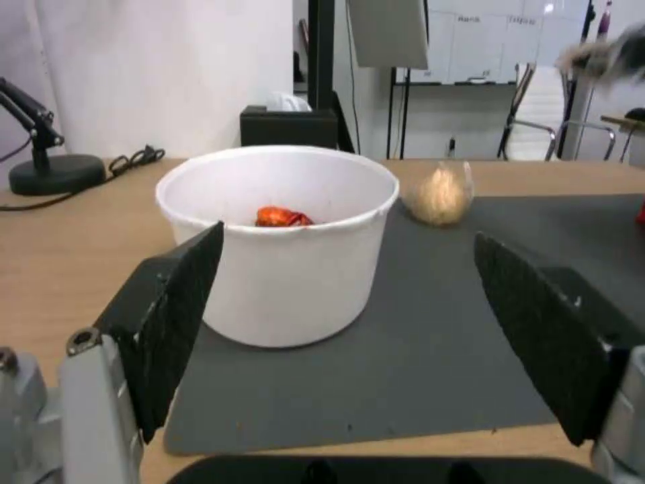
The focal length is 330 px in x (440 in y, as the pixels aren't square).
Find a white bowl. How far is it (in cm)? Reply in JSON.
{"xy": [289, 286], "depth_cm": 24.9}
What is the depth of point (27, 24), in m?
0.65
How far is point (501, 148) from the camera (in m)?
2.40
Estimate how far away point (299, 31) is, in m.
2.71
